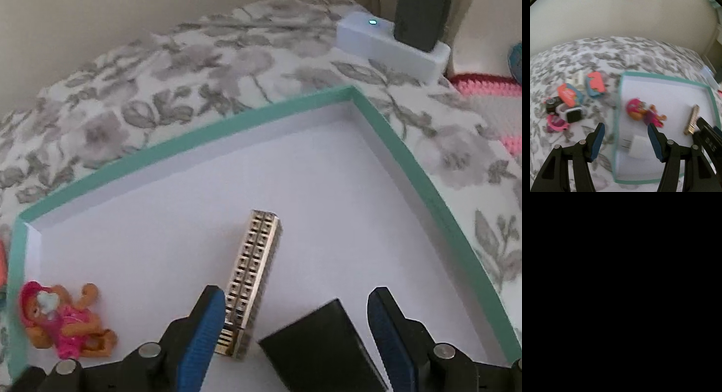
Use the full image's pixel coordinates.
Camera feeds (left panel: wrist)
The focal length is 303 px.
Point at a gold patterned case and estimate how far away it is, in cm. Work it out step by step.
Pixel: (250, 281)
Edge pixels: (229, 279), (263, 288)
Size in pixels = √((263 - 229)² + (288 - 279)²) = 35 px
True size ≈ 1.8 cm
Distance = focal length · true size / size in pixels = 303 · 1.8 / 35 = 15.6 cm
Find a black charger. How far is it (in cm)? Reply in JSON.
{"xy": [325, 363], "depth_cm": 11.9}
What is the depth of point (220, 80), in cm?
26.5
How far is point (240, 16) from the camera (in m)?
0.342
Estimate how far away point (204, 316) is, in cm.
9.3
